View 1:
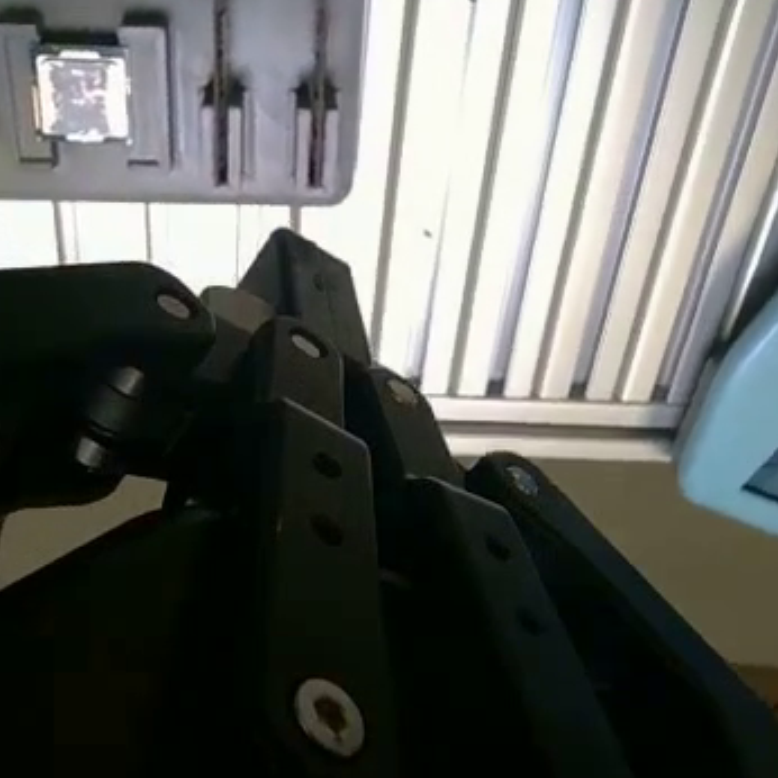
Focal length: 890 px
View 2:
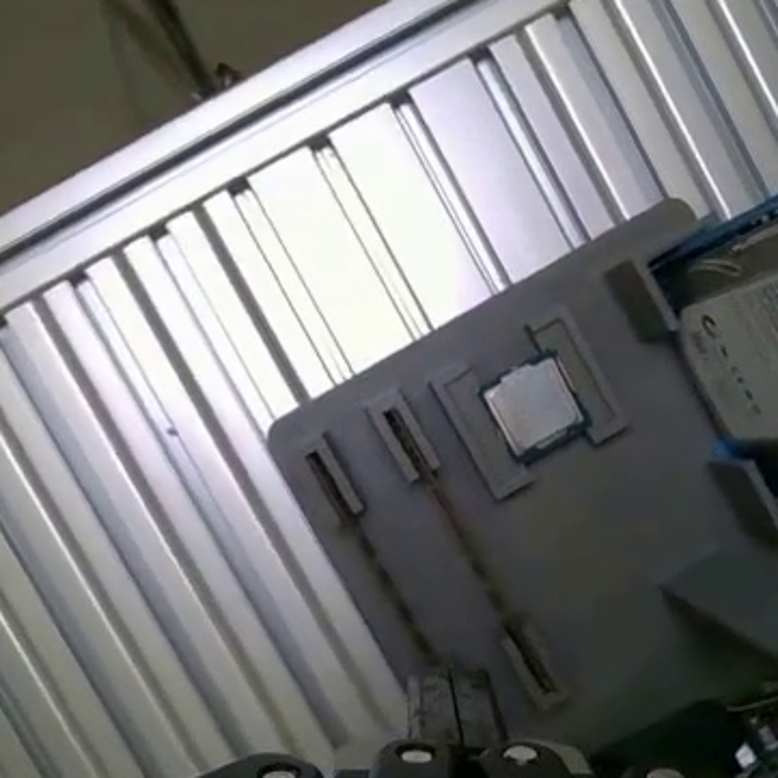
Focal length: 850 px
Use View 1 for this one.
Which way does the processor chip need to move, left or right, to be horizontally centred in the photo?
right

